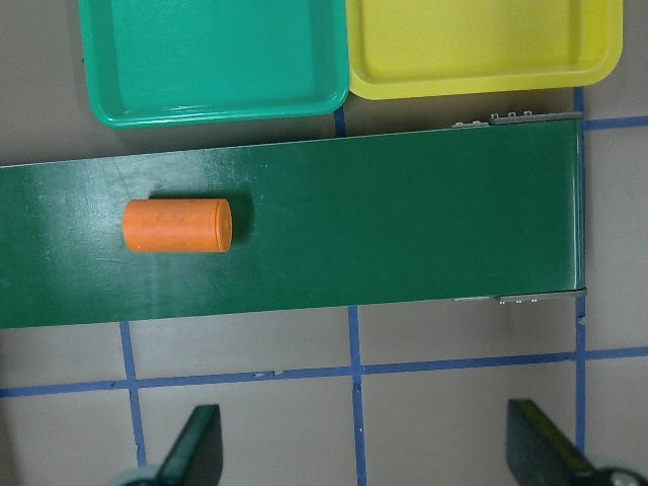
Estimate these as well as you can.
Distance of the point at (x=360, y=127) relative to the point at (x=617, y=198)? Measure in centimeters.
Approx. 27.1 cm
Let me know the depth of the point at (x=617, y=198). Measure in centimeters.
Approx. 47.8 cm
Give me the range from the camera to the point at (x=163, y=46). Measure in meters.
Approx. 0.464 m
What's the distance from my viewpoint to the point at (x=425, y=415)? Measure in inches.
Approx. 20.3 in
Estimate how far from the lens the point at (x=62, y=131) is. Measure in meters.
Approx. 0.480 m
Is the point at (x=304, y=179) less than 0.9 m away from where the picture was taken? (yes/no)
Yes
